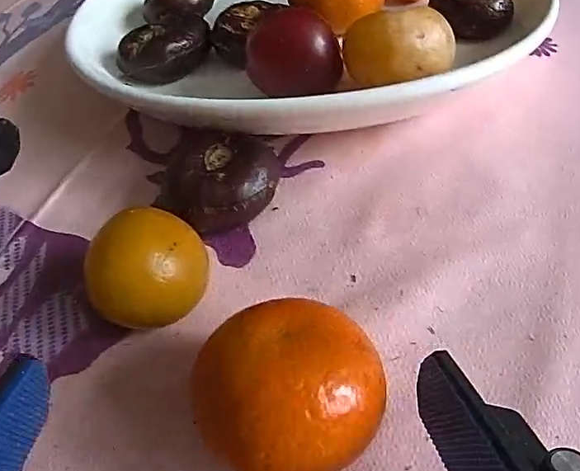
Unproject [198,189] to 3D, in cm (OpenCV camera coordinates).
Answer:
(-3.0, -1.5, 16.5)

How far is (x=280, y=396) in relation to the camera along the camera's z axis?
0.098 m

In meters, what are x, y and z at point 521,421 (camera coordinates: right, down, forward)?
(0.044, 0.035, 0.084)

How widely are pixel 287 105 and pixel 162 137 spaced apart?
8.1 centimetres

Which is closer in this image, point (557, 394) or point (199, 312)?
point (557, 394)

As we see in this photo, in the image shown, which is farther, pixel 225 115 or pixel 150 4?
pixel 150 4

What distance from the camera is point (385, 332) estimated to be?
0.467 ft

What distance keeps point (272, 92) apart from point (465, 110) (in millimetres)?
81

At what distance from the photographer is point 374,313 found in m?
0.146

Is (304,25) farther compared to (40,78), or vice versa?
(40,78)

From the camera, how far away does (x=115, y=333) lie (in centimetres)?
15.4

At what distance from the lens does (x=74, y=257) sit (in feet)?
0.584

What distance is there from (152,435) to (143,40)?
0.175 m

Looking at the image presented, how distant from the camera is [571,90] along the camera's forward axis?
0.658 feet

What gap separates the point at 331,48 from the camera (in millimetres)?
181

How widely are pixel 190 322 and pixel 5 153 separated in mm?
81

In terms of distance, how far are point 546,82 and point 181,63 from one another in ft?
0.554

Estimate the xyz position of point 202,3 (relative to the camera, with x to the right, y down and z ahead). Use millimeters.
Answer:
(-45, -126, 253)

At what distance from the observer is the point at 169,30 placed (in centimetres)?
22.1

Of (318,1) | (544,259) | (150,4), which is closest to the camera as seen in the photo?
(544,259)

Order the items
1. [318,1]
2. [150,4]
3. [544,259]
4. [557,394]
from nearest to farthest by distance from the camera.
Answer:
1. [557,394]
2. [544,259]
3. [318,1]
4. [150,4]

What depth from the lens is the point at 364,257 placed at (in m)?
0.161

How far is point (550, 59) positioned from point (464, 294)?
0.482 feet
